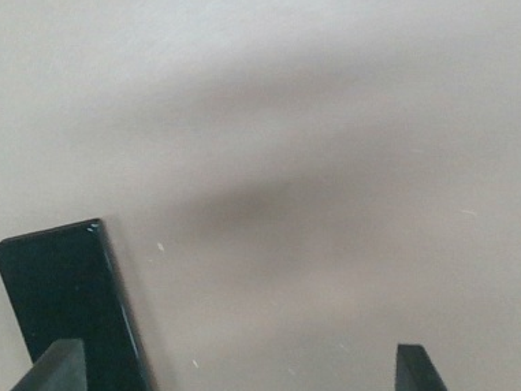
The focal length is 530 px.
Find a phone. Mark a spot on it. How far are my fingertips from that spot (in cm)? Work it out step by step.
Where the fingertips would meet: pixel (246, 356), depth ≈ 16.4 cm
Phone: pixel (63, 287), depth ≈ 35.2 cm
Ahead = object depth − fingertip depth = 35.2 − 16.4 = 18.8 cm
Right of the fingertips ≈ -13.4 cm
Down from the fingertips ≈ 2.3 cm
Distance = √(ahead² + right² + down²) = √(18.8² + (-13.4)² + 2.3²) = 23.2 cm
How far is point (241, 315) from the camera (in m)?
0.37
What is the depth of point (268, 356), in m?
0.37
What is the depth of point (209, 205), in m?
0.35
